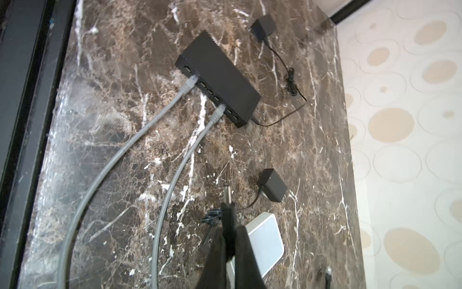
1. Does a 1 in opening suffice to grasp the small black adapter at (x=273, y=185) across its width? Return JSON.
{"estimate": false}
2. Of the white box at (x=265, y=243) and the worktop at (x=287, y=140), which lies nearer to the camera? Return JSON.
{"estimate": "white box"}
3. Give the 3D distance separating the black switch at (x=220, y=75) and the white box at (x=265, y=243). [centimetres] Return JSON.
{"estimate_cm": 26.3}
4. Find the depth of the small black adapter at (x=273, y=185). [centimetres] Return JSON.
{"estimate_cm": 29.1}
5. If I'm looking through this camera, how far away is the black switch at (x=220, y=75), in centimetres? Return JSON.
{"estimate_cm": 25.5}
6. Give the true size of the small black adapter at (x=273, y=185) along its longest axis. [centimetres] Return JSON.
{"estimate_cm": 5.9}
